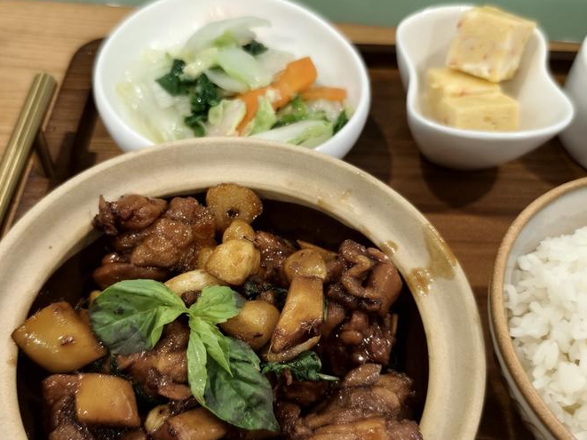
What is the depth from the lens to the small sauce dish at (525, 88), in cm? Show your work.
Opposite edges: (405, 105), (573, 106)
True span across the line of sight ~ 9.5 cm
Span in pixels = sqrt((573 - 405)**2 + (106 - 105)**2) = 168 px
Focal length ~ 590 px
Distance = focal length * true span / span in pixels = 590 * 9.5 / 168 = 33.4 cm
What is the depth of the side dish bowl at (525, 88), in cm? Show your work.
Opposite edges: (405, 105), (573, 105)
True span across the line of sight ~ 9.4 cm
Span in pixels = 573 - 405 = 168 px
Distance = focal length * true span / span in pixels = 590 * 9.4 / 168 = 33.0 cm
